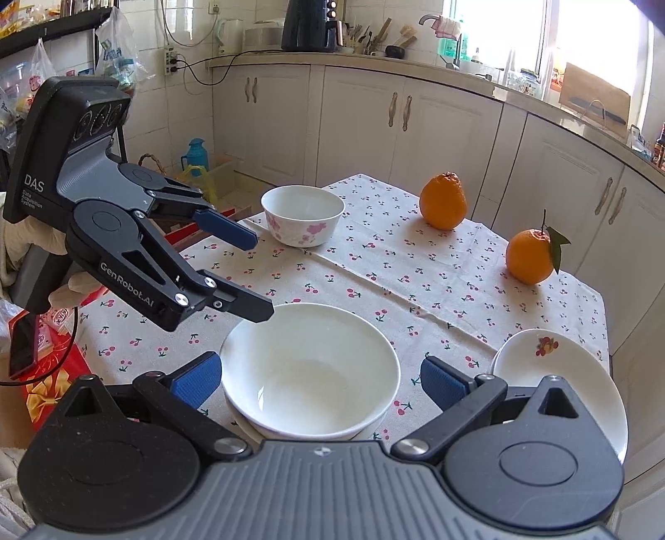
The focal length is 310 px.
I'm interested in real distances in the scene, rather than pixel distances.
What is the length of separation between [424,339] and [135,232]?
0.897 ft

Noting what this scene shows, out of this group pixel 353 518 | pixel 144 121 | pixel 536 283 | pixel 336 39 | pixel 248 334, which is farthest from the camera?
pixel 144 121

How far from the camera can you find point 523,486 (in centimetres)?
3.7

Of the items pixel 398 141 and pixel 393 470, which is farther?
pixel 398 141

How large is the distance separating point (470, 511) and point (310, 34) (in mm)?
1540

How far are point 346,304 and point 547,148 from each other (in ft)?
3.072

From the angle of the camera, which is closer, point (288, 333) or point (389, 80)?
point (288, 333)

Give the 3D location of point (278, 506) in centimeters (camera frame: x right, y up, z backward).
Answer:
(-0.7, -3.5, -4.0)

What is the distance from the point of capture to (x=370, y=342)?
19.9cm

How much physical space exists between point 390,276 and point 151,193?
28.1 centimetres

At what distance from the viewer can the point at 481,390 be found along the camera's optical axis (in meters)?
0.080

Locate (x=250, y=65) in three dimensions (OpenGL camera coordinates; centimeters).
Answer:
(-37.4, 114.2, -127.5)

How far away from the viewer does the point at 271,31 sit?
120.4 cm

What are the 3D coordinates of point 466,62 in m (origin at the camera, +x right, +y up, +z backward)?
(0.694, 1.078, -1.082)

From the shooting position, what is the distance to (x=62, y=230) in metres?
0.127

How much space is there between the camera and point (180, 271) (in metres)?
0.147

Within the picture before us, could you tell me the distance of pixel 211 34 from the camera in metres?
1.272

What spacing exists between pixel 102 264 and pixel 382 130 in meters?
1.195

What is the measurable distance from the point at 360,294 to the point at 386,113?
39.09 inches

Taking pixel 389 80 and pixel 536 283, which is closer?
pixel 536 283

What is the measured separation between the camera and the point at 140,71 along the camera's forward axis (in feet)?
2.670

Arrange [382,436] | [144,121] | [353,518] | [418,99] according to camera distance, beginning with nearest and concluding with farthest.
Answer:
[353,518], [382,436], [418,99], [144,121]

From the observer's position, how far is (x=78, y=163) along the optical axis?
0.131m
